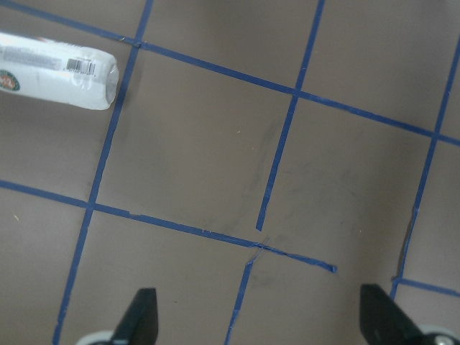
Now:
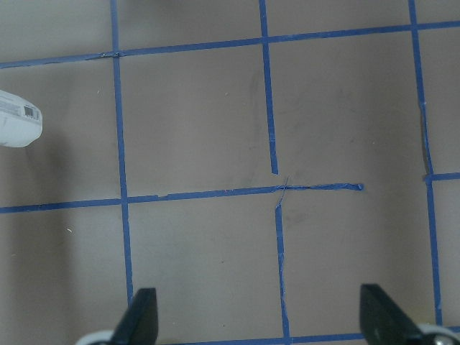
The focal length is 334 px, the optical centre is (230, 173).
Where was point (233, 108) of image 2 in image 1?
[241, 149]
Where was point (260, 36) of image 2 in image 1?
[293, 87]
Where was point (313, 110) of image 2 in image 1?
[317, 180]
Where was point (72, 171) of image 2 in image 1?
[41, 153]
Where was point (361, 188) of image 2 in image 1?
[334, 270]
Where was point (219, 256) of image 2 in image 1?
[173, 295]
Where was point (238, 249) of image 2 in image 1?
[195, 293]
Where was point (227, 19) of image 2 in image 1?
[267, 56]
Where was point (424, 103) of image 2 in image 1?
[417, 210]
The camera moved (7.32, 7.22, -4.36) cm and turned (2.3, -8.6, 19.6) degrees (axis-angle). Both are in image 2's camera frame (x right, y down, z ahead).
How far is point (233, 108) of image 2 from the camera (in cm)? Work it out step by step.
Same point in image 1: (241, 149)
Lens distortion: small
Without the rotation = (241, 149) rotated by (-2.3, 8.6, -19.6) degrees = (284, 151)
Disparity in x = 284 - 233 = 51 px
Pixels from centre = 284 - 230 = 54 px
Depth = (focal length * move right - pixels from centre * move ahead) / disparity = (334 * 7.32 - 54 * (-4.36)) / 51 = (2444.88 - (-235.44)) / 51 = 2680.32 / 51 = 52.6 cm
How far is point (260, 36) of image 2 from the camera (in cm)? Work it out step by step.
Same point in image 1: (293, 87)
Lens distortion: small
Without the rotation = (293, 87) rotated by (-2.3, 8.6, -19.6) degrees = (313, 73)
Disparity in x = 313 - 260 = 53 px
Pixels from centre = 313 - 230 = 83 px
Depth = (focal length * move right - pixels from centre * move ahead) / disparity = (334 * 7.32 - 83 * (-4.36)) / 53 = (2444.88 - (-361.88)) / 53 = 2806.76 / 53 = 53.0 cm
